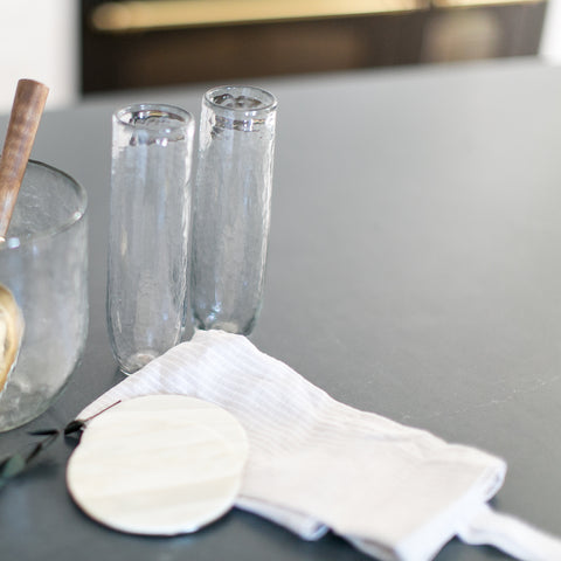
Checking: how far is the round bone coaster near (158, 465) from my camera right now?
Looks like 806 mm.
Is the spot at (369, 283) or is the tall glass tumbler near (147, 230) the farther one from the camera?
That would be the spot at (369, 283).
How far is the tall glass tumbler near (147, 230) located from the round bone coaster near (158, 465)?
~160 mm
